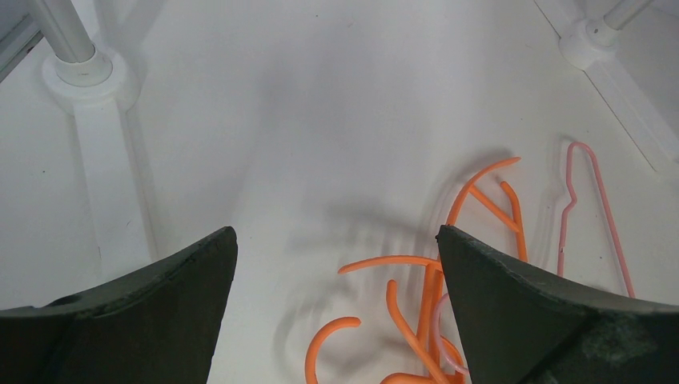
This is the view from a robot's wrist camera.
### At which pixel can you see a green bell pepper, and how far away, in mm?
This photo doesn't show any green bell pepper.

### Do you have the orange hooks in sight? True or false?
true

